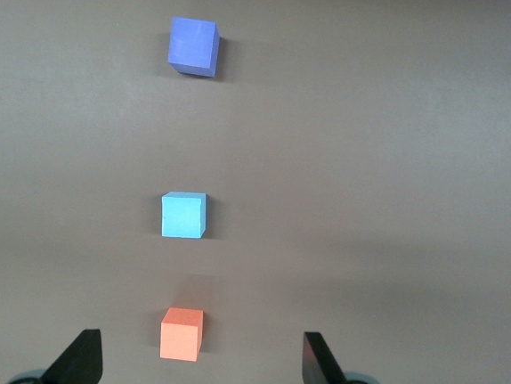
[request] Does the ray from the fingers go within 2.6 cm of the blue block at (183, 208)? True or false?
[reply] false
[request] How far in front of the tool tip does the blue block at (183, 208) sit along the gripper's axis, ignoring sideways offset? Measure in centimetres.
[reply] 35.2
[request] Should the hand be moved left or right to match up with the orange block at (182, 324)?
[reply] left
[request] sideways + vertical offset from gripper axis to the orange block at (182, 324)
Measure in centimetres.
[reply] left: 6.0 and down: 16.3
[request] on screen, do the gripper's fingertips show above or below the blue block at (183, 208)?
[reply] below
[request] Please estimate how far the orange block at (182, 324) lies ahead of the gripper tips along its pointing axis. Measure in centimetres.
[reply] 37.6
